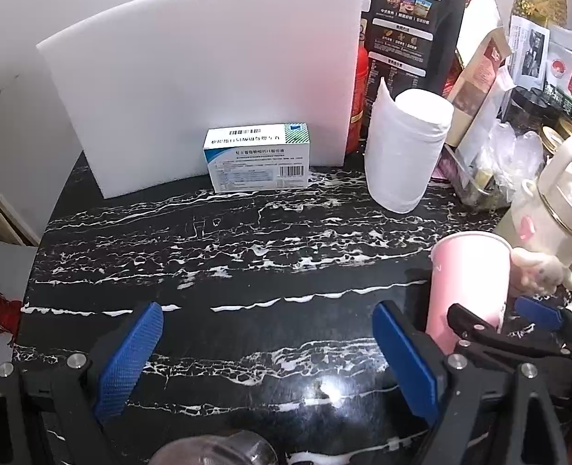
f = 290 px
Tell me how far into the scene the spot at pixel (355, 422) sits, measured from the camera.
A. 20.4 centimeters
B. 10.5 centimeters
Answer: A. 20.4 centimeters
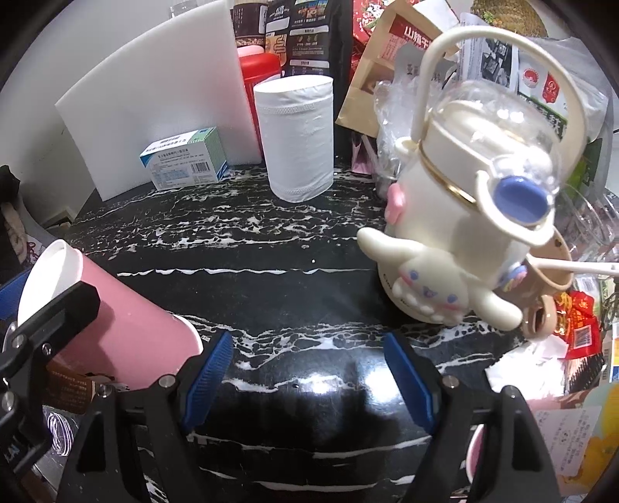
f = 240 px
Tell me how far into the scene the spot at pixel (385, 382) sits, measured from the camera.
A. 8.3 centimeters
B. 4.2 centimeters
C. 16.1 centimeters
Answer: C. 16.1 centimeters
